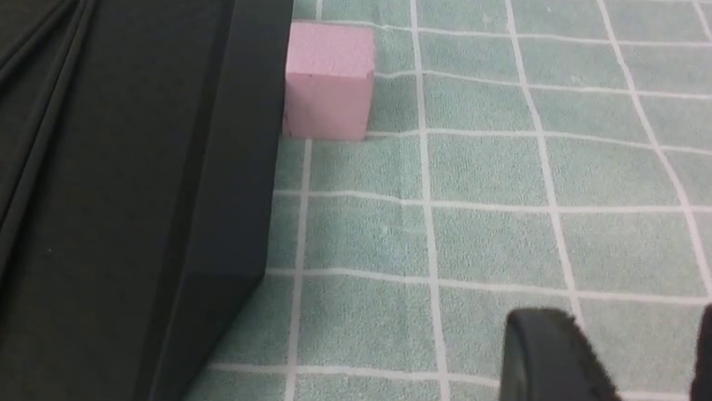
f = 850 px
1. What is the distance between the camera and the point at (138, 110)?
377 mm
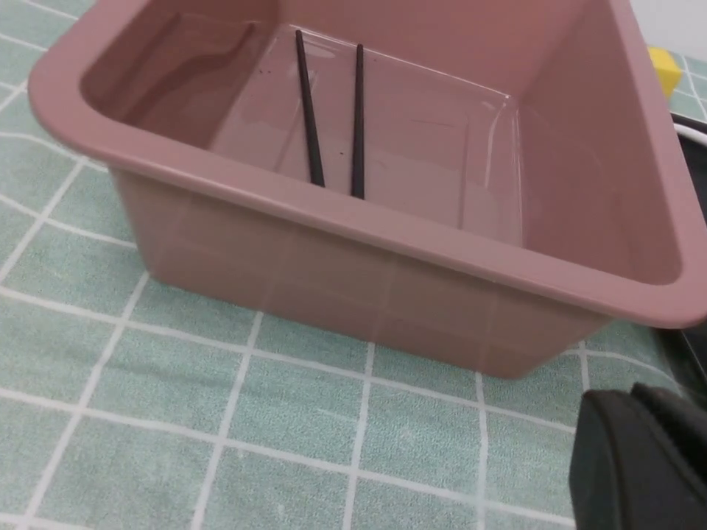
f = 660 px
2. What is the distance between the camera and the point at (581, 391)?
289 mm
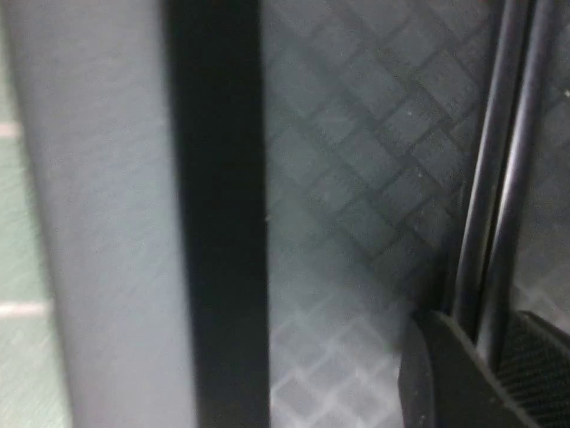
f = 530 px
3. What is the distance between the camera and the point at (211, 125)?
100 mm
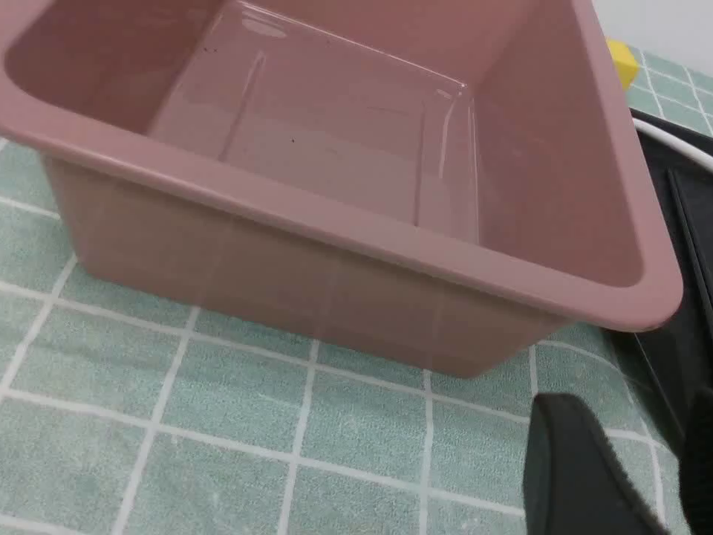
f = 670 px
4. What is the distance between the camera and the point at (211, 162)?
189 mm
